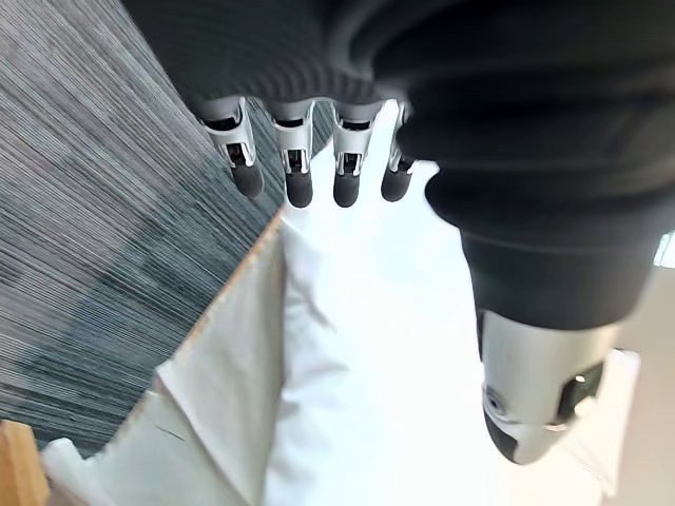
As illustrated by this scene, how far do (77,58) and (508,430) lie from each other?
0.64 m

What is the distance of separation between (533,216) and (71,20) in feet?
2.08

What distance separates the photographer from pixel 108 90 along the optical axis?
479 millimetres

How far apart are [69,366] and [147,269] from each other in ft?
0.62

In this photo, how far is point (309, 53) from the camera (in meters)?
0.06

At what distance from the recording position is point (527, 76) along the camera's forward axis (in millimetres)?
45

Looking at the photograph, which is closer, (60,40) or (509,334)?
(509,334)

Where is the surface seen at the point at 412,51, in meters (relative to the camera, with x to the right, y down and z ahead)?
(0.011, -0.034, 0.051)

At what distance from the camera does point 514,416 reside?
0.269 feet

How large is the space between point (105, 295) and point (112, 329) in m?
0.06

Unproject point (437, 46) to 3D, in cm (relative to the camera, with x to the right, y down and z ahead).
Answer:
(1.4, -3.3, 4.9)

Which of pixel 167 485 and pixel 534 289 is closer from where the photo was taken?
pixel 534 289

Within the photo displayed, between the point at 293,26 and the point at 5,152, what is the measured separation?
57.4cm

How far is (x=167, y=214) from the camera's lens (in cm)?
57.6

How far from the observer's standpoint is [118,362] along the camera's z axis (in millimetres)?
577

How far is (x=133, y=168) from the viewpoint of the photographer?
20.64 inches

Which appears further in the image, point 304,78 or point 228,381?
point 228,381

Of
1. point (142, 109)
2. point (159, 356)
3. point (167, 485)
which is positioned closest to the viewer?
point (167, 485)

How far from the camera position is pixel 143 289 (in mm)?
578

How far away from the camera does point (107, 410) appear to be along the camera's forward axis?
582mm

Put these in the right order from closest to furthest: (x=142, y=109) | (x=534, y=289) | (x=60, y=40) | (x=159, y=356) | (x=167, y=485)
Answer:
(x=534, y=289), (x=167, y=485), (x=60, y=40), (x=142, y=109), (x=159, y=356)

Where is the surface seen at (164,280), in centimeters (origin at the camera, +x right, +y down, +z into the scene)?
(-32.7, 1.6, 59.8)

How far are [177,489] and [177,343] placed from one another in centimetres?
38.0
